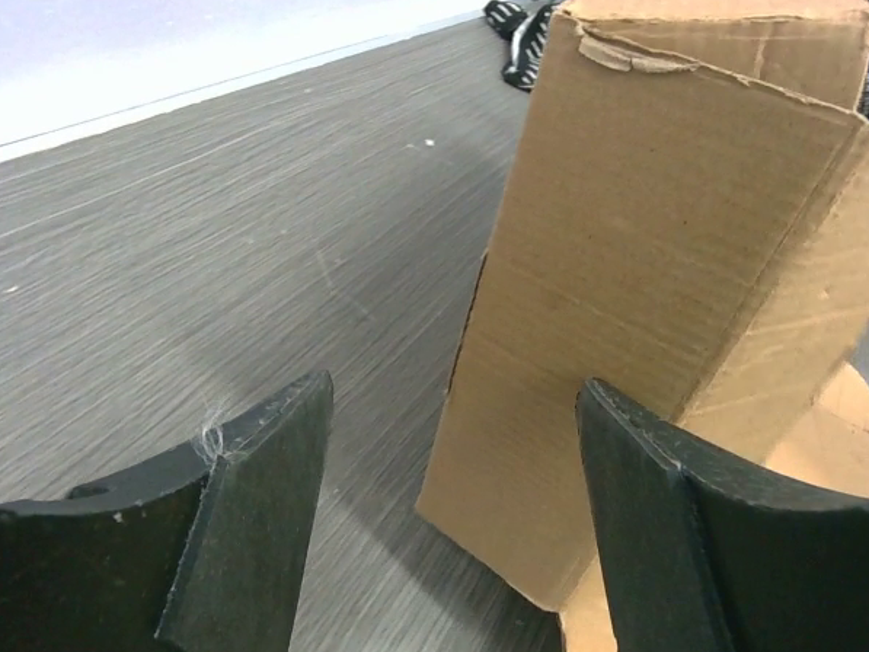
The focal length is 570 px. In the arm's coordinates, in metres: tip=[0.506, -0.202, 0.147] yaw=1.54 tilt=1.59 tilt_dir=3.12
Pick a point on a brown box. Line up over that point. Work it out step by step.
Brown box: at (692, 255)
Spot straight below the gripper: (340, 538)
Offset right in the picture ~ 0.031 m
Offset up in the picture ~ 0.001 m
Picture right, in the arm's axes = (cos(yaw), sin(yaw)) = (cos(1.54), sin(1.54)) = (0.031, 1.000)
Picture up, in the arm's axes = (-sin(yaw), cos(yaw)) = (-1.000, 0.031)
Move = offset right * picture right + offset up * picture up = 0.031 * (0.031, 1.000) + 0.001 * (-1.000, 0.031) = (0.000, 0.031) m
New position = tip + move = (0.506, -0.202) + (0.000, 0.031) = (0.506, -0.171) m
Length of the move = sqrt(0.000**2 + 0.031**2) = 0.031 m
Lined up before the move (within 0.02 m)? 0.031 >= 0.02, so no
